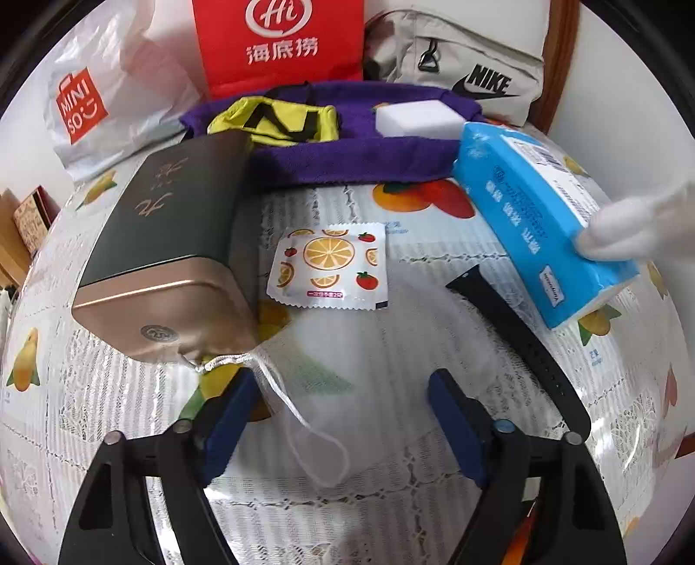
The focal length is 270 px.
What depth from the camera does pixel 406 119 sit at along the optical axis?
197 mm

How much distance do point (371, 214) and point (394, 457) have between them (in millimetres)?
147

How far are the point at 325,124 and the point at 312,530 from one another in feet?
0.861

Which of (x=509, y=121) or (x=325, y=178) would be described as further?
(x=509, y=121)

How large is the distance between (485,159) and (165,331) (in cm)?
21.7

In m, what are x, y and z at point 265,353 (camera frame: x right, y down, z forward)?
(-0.037, 0.025, 0.124)

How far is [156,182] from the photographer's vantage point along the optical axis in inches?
3.94

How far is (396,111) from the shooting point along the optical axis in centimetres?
20.1

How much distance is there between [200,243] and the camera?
0.259 ft

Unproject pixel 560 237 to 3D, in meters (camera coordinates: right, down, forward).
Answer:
(0.119, -0.036, 0.107)

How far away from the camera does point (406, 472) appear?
3.80 inches

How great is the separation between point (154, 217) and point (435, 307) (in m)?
0.144

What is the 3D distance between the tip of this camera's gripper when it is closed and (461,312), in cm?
7.3

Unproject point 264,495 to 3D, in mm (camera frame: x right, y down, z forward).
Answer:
(-34, 83, 89)

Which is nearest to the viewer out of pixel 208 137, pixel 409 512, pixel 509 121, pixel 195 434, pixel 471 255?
pixel 195 434

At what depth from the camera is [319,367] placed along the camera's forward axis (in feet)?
0.399

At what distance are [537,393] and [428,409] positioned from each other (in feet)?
0.222

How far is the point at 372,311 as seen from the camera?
13.7cm

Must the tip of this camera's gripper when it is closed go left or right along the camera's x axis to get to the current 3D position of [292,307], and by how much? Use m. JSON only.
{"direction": "left", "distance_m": 0.026}

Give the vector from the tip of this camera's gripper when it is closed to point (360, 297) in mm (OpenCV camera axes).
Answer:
(9, -37, 11)

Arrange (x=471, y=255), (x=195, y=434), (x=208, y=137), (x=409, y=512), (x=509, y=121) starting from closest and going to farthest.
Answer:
(x=195, y=434), (x=409, y=512), (x=208, y=137), (x=471, y=255), (x=509, y=121)

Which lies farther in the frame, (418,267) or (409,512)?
(418,267)

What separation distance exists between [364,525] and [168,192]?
6.67 inches

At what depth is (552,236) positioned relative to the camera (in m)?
0.114

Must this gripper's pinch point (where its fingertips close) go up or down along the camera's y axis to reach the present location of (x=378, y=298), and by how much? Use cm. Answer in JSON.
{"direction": "up", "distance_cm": 3.7}

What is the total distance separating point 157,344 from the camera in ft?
0.326

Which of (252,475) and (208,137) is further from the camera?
(208,137)
